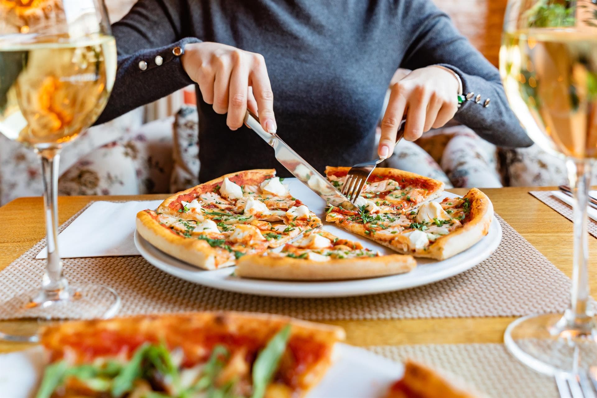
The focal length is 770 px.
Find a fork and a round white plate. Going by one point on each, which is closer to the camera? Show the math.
Fork: at (364, 171), depth ≈ 80.0 cm
Round white plate: at (326, 288), depth ≈ 53.7 cm
Compare the depths: 53.7 < 80.0
Closer: round white plate
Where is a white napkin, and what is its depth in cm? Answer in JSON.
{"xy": [102, 231], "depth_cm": 70.1}
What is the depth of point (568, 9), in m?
0.470
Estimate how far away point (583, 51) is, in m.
0.459
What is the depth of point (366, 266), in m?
0.560
